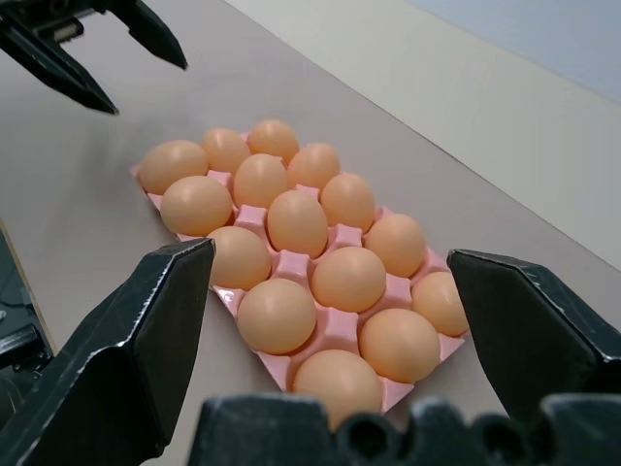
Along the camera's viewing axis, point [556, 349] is six centimetres out.
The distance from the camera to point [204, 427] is five centimetres.
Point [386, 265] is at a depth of twenty-four centimetres.
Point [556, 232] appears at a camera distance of thirty-four centimetres.
